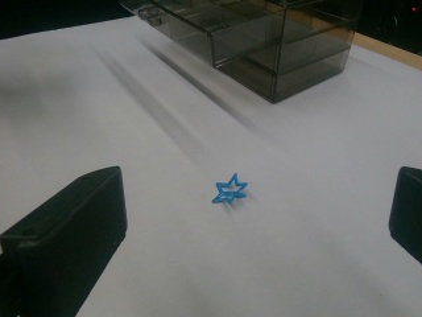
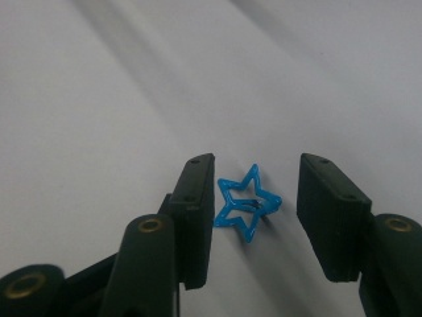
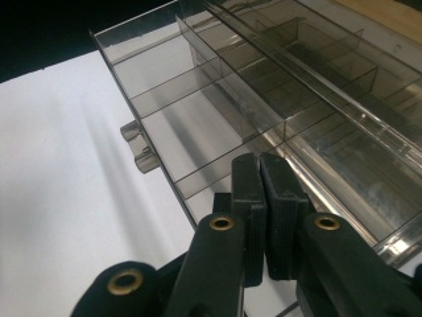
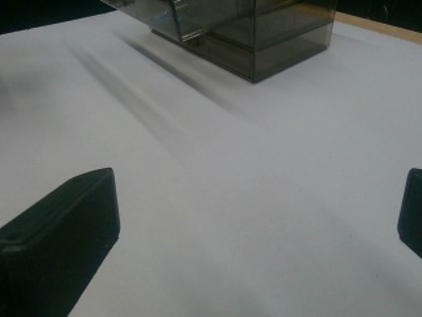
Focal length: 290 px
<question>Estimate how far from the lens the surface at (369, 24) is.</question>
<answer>464 millimeters</answer>
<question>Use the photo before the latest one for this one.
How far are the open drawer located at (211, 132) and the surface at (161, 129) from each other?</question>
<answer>50 millimeters</answer>
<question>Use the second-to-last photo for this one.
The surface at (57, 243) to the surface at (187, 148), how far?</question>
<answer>128 millimeters</answer>
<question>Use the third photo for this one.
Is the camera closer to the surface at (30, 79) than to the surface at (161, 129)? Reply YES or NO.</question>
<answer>NO</answer>
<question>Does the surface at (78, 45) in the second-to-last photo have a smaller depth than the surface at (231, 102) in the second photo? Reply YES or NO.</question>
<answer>NO</answer>
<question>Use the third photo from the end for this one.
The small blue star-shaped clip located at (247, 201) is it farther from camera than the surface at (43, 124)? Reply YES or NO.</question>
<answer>NO</answer>
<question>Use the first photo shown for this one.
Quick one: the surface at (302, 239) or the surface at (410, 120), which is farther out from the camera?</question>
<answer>The surface at (410, 120)</answer>
